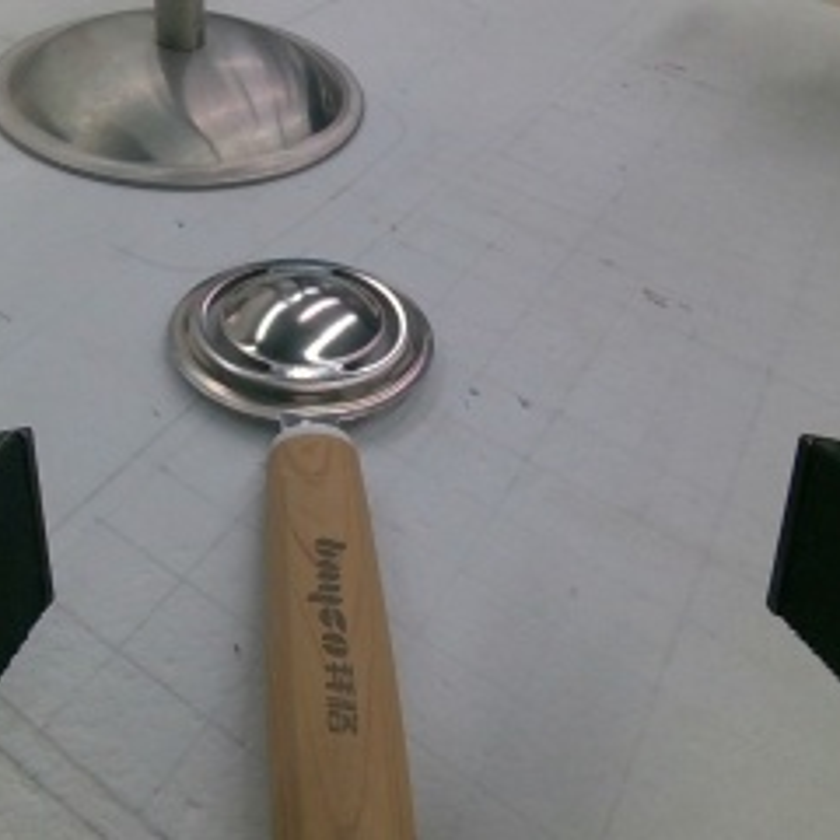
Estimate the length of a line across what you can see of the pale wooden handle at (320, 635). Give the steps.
True span ~ 2.1 cm
Endpoints: (271, 638), (386, 632)
Span in pixels = sqrt((386 - 271)**2 + (638 - 632)**2) = 115 px
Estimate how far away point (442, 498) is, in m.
0.18
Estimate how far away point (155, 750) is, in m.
0.14
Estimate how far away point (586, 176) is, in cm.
29.6
